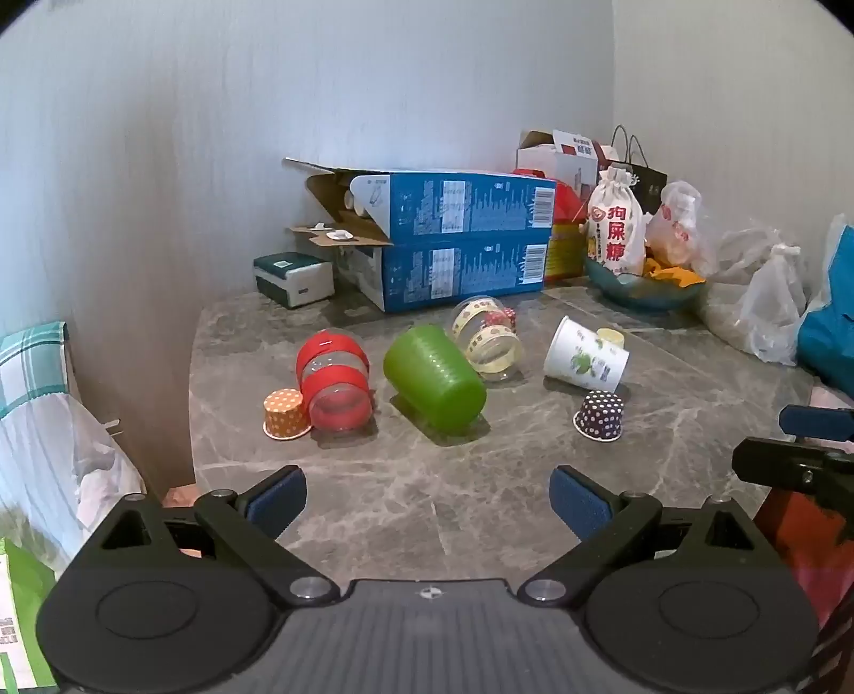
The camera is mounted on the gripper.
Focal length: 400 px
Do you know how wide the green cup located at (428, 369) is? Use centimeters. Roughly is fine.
6 centimeters

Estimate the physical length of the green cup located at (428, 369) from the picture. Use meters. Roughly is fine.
0.10 meters

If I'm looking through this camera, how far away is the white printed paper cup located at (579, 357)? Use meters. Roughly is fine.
0.38 meters

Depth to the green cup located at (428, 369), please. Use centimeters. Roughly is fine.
32 centimeters

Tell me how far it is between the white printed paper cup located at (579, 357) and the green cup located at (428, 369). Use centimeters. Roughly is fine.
16 centimeters

